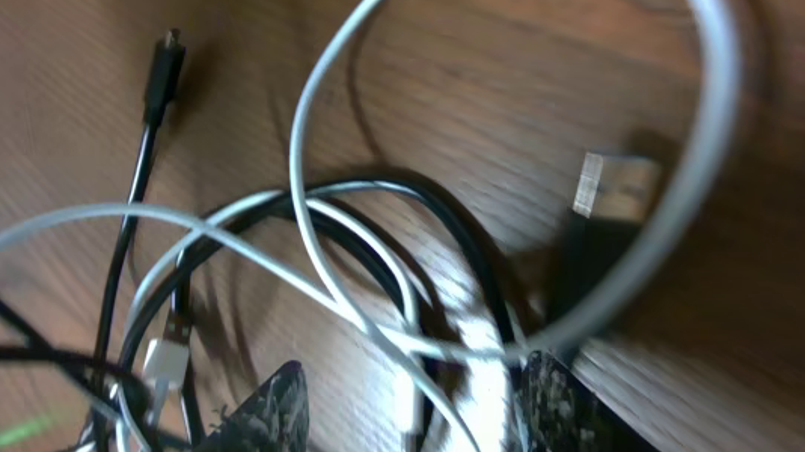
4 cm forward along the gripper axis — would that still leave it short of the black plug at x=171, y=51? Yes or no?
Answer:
Yes
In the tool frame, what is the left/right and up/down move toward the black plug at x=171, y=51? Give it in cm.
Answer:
left: 7.6, up: 5.9
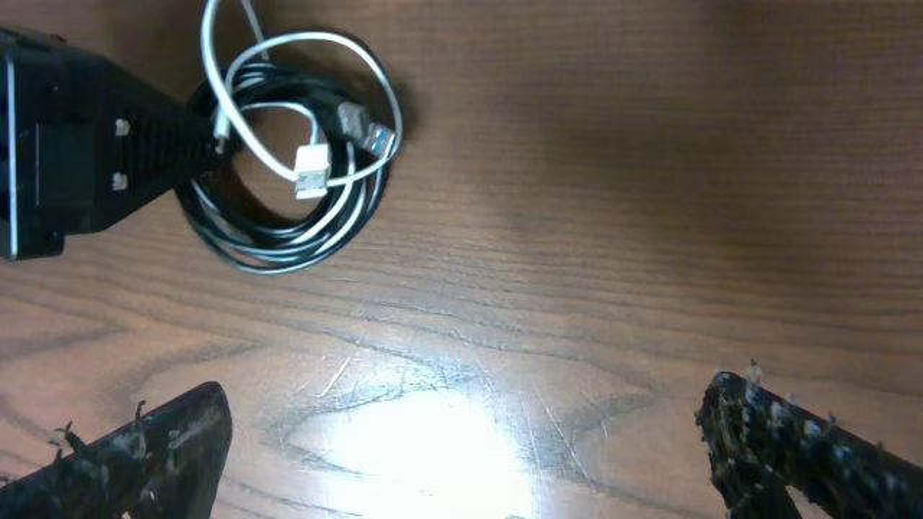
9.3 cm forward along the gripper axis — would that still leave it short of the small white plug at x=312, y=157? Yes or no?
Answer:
Yes
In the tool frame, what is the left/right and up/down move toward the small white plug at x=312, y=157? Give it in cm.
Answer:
left: 6.7, up: 2.4
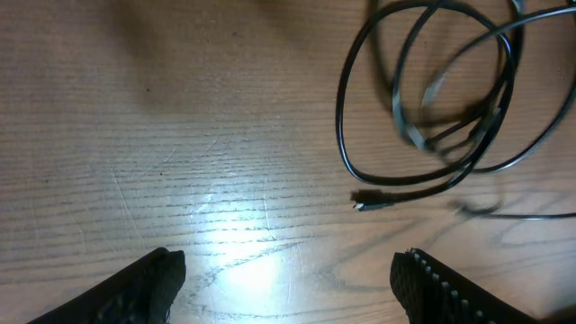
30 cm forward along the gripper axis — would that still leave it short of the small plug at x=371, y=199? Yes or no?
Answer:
No
